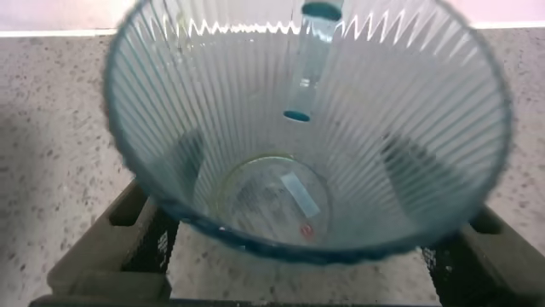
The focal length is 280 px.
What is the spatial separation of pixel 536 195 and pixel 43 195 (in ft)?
0.942

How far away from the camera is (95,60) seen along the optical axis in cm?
19.6

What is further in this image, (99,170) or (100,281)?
(99,170)

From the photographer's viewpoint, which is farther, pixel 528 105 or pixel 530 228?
pixel 528 105

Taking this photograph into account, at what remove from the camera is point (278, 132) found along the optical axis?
16.5 cm

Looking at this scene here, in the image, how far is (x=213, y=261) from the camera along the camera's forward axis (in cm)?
13.7

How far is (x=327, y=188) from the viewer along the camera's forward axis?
6.32 inches

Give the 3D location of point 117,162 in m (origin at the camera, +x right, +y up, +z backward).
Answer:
(-0.089, -0.003, -0.160)

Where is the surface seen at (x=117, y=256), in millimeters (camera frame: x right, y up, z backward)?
(-38, -25, -68)

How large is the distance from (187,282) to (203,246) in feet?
0.058

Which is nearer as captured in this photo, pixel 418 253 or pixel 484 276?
pixel 484 276

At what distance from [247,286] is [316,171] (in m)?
0.073

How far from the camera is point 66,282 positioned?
0.197ft

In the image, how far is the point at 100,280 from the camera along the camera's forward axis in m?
0.061

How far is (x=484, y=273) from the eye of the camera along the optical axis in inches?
2.68

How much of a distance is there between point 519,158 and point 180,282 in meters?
0.220

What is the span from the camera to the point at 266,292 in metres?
0.132

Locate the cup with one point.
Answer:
(255, 119)
